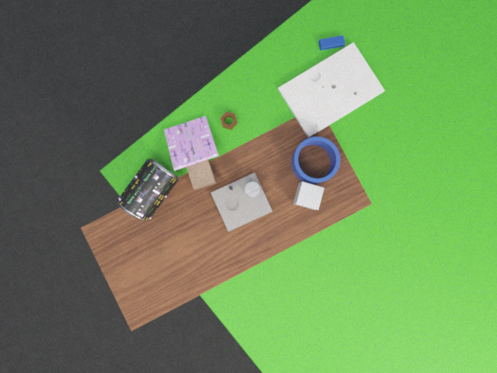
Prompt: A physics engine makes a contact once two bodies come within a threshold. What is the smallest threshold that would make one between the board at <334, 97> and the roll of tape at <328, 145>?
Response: 0.8 cm.

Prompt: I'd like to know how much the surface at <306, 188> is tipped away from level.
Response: 0°.

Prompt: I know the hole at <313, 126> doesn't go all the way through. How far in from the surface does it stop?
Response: 0.3 cm.

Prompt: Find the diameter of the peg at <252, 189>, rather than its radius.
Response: 3.0 cm.

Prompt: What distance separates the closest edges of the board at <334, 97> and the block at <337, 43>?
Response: 0.6 cm.

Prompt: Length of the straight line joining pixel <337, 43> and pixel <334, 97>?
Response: 11.9 cm.

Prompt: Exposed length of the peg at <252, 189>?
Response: 4.3 cm.

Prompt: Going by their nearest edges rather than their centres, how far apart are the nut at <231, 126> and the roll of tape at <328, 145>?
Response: 13.4 cm.

